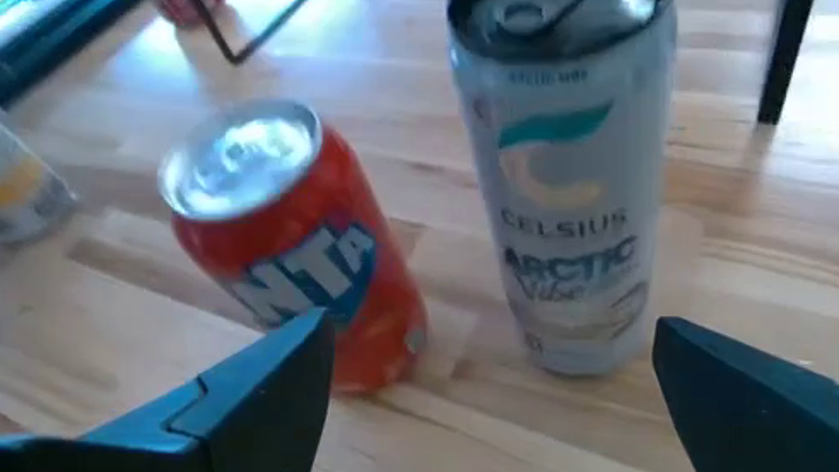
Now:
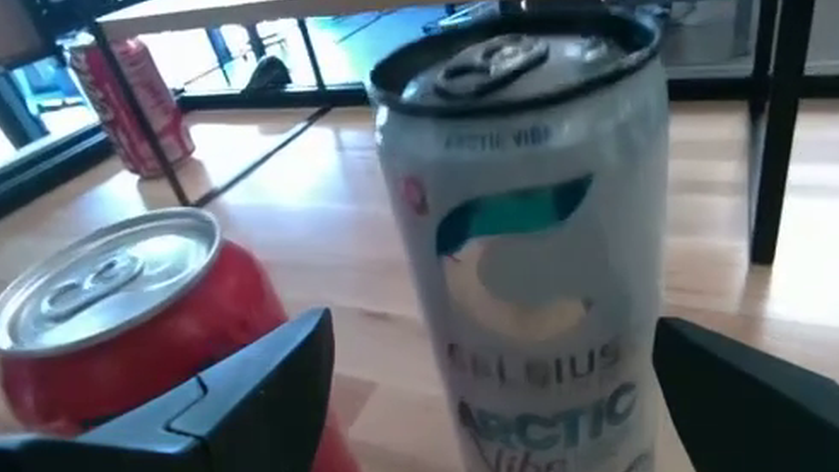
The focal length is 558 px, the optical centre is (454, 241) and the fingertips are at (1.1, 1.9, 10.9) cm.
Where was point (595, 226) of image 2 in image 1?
[613, 136]
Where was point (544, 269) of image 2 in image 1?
[574, 164]
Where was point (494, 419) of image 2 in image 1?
[533, 261]
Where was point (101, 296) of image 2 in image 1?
[240, 175]
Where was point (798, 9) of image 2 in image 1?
out of view
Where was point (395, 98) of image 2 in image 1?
[467, 35]
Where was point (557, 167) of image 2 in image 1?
[588, 97]
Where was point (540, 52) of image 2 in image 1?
out of view
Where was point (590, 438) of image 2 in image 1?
[601, 273]
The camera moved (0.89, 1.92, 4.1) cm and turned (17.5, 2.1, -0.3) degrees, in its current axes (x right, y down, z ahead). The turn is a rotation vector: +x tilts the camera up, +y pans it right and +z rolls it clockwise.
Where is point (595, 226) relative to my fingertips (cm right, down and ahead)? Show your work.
In image 1: (613, 136)
Lens distortion: small
Without the rotation = (613, 136) rotated by (-17.5, -2.1, 0.3) degrees = (590, 309)
Shift in y = 309 - 226 = 83 px
Pixels from centre = 309 - 241 = 68 px
Depth = (focal length * move down - pixels from centre * move ahead) / shift = (558 * 1.92 - 68 * 4.1) / 83 = (1071.36 - 278.8) / 83 = 792.56 / 83 = 9.5 cm
Right of the camera = (x - centre x) * depth / focal length = (595 - 454) * 9.5 / 558 = 2.4 cm
Down from the camera = (y - centre y) * depth / focal length = (226 - 241) * 9.5 / 558 = -0.3 cm
Offset = (right, down, depth) - fingertips = (2.4, -0.3, 9.5) - (1.1, 1.9, 10.9) = (1.3, -2.2, -1.4) cm
Between the fingers? no
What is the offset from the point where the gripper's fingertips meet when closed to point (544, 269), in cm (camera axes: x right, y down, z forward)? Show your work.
In image 1: (574, 164)
Lens distortion: small
Without the rotation = (574, 164) rotated by (-17.5, -2.1, 0.3) degrees = (553, 336)
Shift in y = 336 - 269 = 67 px
Pixels from centre = 336 - 241 = 95 px
Depth = (focal length * move down - pixels from centre * move ahead) / shift = (558 * 1.92 - 95 * 4.1) / 67 = (1071.36 - 389.5) / 67 = 681.86 / 67 = 10.2 cm
Right of the camera = (x - centre x) * depth / focal length = (544 - 454) * 10.2 / 558 = 1.6 cm
Down from the camera = (y - centre y) * depth / focal length = (269 - 241) * 10.2 / 558 = 0.5 cm
Offset = (right, down, depth) - fingertips = (1.6, 0.5, 10.2) - (1.1, 1.9, 10.9) = (0.5, -1.4, -0.7) cm
Between the fingers? maybe
